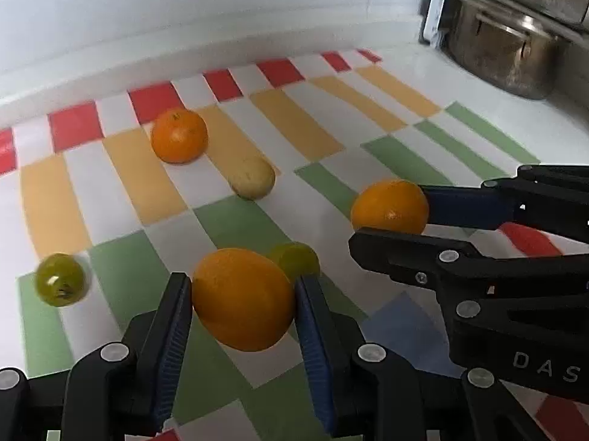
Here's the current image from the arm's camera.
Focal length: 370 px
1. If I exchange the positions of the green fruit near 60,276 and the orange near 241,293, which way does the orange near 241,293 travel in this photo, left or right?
left
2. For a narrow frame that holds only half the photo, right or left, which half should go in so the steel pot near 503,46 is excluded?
left
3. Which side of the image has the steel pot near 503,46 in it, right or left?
right
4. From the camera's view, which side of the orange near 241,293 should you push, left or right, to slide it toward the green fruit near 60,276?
right
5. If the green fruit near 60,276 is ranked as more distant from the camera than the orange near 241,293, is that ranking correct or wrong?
correct
